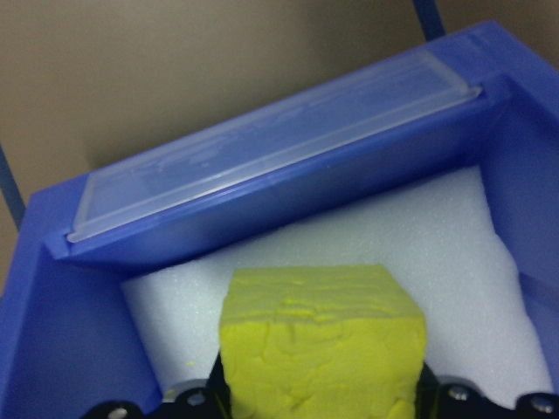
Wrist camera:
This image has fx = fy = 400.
[INFO] pixel (359, 371) distance from viewpoint (mm): 134
[INFO] camera-to-yellow block seen at (322, 341) distance (mm): 134
[INFO] pixel (126, 33) depth (from camera) (mm): 215
[INFO] line length pixel (417, 193) to the yellow block seen at (322, 341) (mm): 91
[INFO] farther from camera (pixel (344, 376) vs pixel (197, 395)): pixel (344, 376)
[INFO] estimated 3D distance, pixel (300, 259) to pixel (359, 371) (mm): 71
